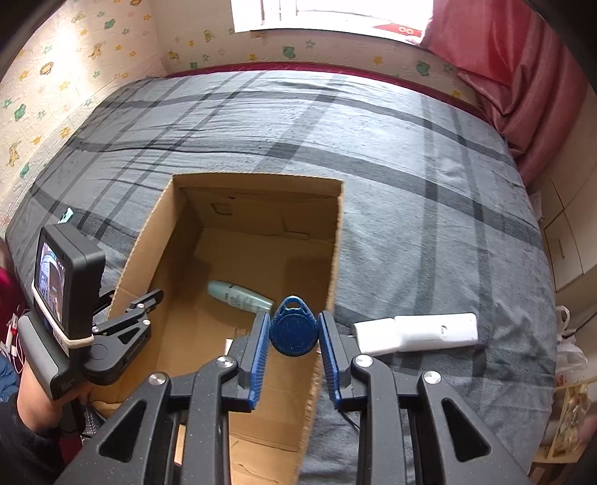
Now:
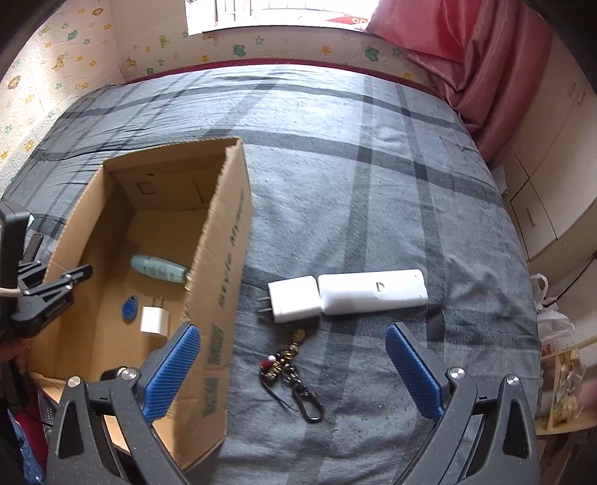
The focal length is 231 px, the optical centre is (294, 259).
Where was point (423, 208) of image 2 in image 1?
[480, 252]
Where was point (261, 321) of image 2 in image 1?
hidden
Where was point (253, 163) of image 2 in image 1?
hidden
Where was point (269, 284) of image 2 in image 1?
[356, 324]
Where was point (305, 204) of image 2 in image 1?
[382, 242]
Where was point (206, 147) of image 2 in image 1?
[304, 184]
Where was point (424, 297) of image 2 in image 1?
[475, 339]
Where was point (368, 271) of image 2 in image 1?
[434, 314]
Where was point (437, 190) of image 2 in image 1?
[490, 232]
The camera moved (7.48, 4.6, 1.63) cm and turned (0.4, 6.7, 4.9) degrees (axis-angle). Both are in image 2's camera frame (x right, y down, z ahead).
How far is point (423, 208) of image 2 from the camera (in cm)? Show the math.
Same point in image 1: (480, 252)
Lens distortion: too large to triangulate
Estimated depth ≈ 32.7 cm
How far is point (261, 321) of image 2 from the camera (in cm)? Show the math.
Same point in image 1: hidden, so can't triangulate
Estimated depth ≈ 24.2 cm
